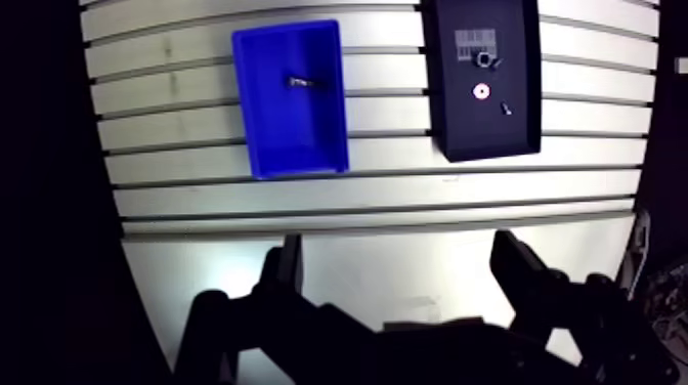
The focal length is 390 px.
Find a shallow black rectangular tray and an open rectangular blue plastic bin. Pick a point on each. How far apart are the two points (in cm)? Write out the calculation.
Shallow black rectangular tray: pixel (482, 133), depth ≈ 45.2 cm
Open rectangular blue plastic bin: pixel (291, 154), depth ≈ 45.5 cm
Gap across the image ≈ 23.4 cm
Depth gap = 45.5 − 45.2 = 0.3 cm
Total distance = √(gap across the image² + depth gap²) = √(23.4² + 0.3²) = 23.4 cm
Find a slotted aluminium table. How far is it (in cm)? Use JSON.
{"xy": [358, 195], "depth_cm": 49.4}
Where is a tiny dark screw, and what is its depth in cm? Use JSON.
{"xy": [505, 107], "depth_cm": 43.4}
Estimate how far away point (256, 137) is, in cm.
40.1
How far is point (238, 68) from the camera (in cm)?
35.9
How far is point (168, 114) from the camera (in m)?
0.448
